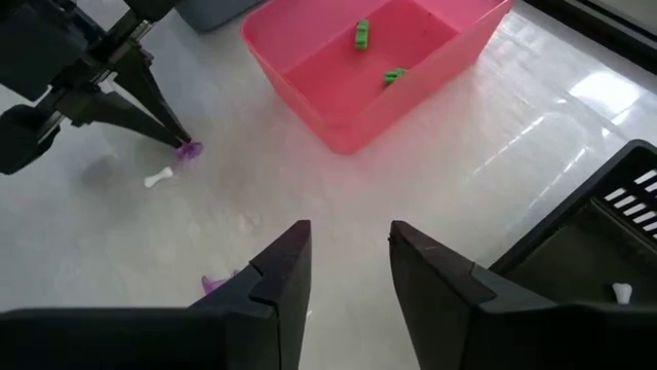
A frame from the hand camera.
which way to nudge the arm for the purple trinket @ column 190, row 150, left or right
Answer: Left
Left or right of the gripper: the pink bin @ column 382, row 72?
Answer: Right
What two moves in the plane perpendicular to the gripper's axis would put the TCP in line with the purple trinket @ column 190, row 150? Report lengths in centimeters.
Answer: Left by 13.1 cm, down by 2.1 cm
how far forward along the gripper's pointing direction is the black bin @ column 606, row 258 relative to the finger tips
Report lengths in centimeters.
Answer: Approx. 9.2 cm
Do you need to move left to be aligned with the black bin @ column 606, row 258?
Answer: No
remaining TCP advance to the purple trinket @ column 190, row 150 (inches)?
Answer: Approx. 7.5 in
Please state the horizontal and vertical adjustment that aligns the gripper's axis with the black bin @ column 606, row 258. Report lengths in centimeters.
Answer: Right by 17.4 cm, down by 6.7 cm
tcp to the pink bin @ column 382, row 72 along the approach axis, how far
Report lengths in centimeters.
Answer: Approx. 22.2 cm
